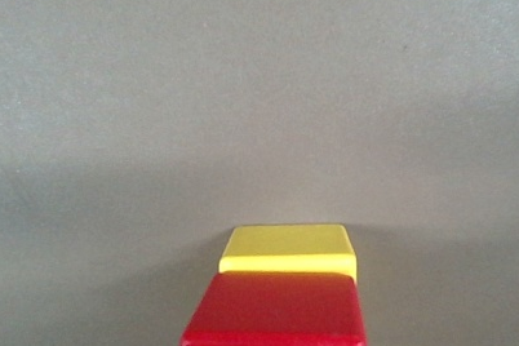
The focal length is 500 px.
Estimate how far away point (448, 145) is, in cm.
22.2
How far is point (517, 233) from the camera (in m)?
0.23
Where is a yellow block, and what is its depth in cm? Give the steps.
Location: (320, 247)
Edge pixels: (227, 245), (353, 252)
Size in pixels = √((353 - 227)² + (252 - 245)²) = 126 px
Physical size ≈ 5.0 cm
Distance = focal length × physical size / size in pixels = 500 × 5.0 / 126 = 19.8 cm
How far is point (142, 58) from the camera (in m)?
0.21
